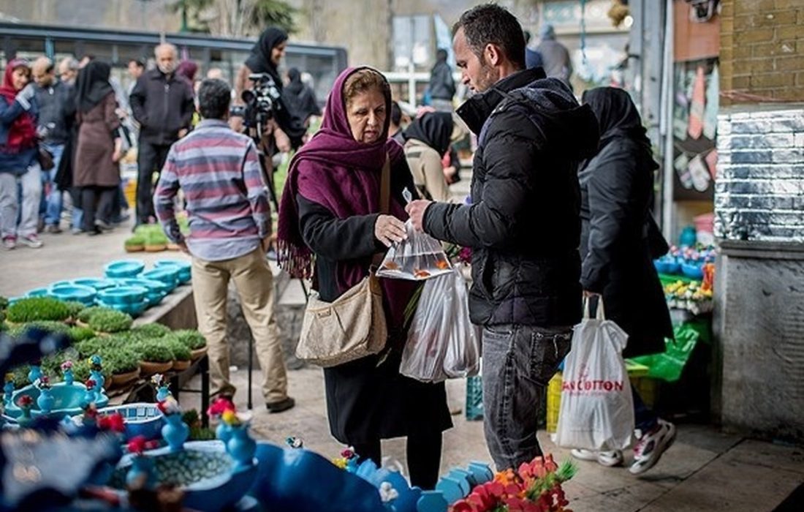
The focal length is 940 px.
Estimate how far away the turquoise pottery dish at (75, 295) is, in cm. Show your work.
Endpoints: (51, 288), (95, 297)
Physical size ≈ 29.4 cm
Size in pixels = √((95 − 51)² + (297 − 288)²) = 45 px
Distance from the camera = focal length × physical size ÷ size in pixels = 940 × 29.4 ÷ 45 = 614.1 cm
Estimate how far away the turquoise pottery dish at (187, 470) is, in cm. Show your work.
Endpoints: (125, 454), (245, 494)
Physical size ≈ 23.0 cm
Size in pixels = √((245 − 125)² + (494 − 454)²) = 126 px
Distance from the camera = focal length × physical size ÷ size in pixels = 940 × 23.0 ÷ 126 = 171.6 cm
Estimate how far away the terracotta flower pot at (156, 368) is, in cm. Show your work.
Endpoints: (140, 368), (172, 367)
Physical size ≈ 15.7 cm
Size in pixels = √((172 − 140)² + (368 − 367)²) = 32 px
Distance from the camera = focal length × physical size ÷ size in pixels = 940 × 15.7 ÷ 32 = 461.2 cm
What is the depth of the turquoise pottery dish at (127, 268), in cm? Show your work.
Endpoints: (104, 269), (144, 267)
Physical size ≈ 30.4 cm
Size in pixels = √((144 − 104)² + (269 − 267)²) = 40 px
Distance from the camera = focal length × physical size ÷ size in pixels = 940 × 30.4 ÷ 40 = 714.4 cm
